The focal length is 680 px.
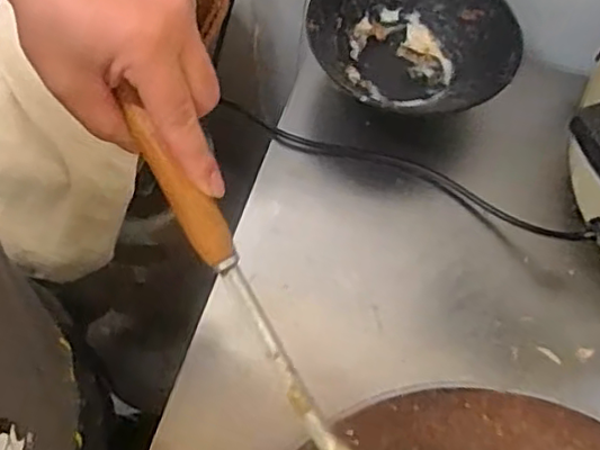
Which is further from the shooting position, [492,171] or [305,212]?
[492,171]

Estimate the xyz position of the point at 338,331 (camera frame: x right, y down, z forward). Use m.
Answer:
(0.028, 0.084, 0.591)

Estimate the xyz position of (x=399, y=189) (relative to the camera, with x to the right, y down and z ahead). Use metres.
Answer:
(0.090, -0.036, 0.664)

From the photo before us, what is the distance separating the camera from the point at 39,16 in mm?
306

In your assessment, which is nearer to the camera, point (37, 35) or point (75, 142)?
point (37, 35)

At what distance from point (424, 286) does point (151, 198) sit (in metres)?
0.34

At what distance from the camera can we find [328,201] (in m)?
0.65

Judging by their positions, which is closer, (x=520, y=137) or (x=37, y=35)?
(x=37, y=35)

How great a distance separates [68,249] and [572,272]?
43.9cm

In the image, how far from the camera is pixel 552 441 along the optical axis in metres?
0.50

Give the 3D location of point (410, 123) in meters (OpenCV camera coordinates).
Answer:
(0.100, -0.097, 0.652)

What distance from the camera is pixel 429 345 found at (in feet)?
1.99

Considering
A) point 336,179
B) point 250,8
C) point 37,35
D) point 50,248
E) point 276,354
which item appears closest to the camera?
point 37,35

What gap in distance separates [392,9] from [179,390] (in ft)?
1.40

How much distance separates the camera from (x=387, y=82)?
2.305 ft

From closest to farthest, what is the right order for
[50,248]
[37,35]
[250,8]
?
[37,35] < [50,248] < [250,8]

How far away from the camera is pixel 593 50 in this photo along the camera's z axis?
0.70m

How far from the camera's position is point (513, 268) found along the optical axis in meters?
0.65

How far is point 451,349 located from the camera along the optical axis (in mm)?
610

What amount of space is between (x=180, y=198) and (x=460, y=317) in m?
0.35

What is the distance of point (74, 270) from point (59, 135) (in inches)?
5.09

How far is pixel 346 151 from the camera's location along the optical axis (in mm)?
671

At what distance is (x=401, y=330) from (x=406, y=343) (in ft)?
0.04
